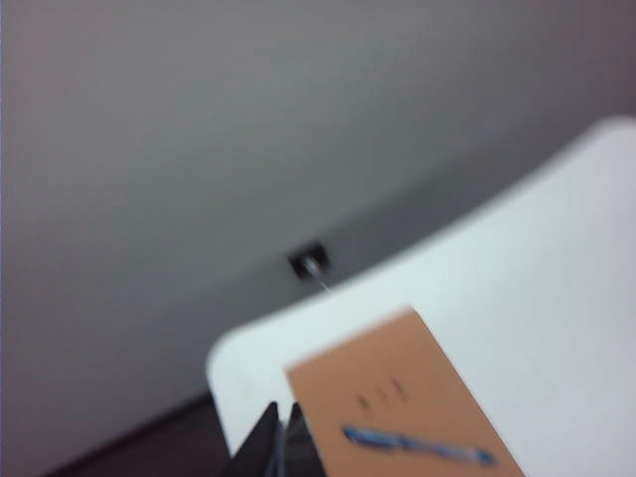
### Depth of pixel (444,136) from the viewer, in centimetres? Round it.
100

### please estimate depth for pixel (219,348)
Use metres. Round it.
0.60

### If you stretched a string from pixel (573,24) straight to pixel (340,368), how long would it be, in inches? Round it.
35

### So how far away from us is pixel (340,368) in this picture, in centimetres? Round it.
54

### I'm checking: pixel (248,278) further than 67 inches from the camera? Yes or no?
no

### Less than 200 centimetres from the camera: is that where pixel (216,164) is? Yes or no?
yes

